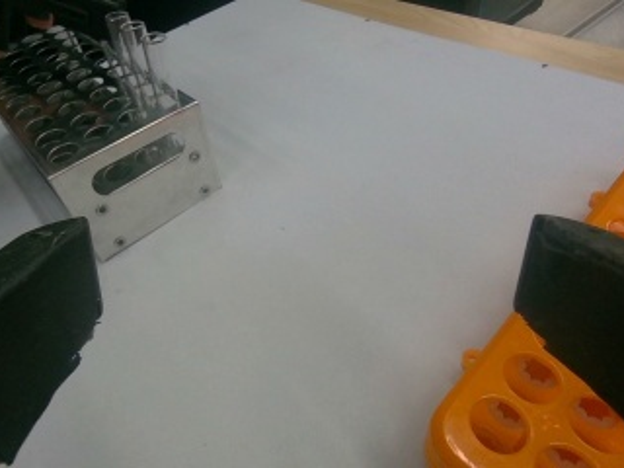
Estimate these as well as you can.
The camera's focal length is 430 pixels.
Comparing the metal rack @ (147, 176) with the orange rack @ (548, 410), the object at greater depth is the metal rack.
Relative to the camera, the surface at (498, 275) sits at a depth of 24.6 cm.
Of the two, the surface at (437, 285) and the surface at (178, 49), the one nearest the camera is the surface at (437, 285).
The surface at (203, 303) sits 24.9 cm from the camera.
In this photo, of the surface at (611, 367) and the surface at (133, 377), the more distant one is the surface at (133, 377).
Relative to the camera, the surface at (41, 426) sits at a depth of 20.6 cm.
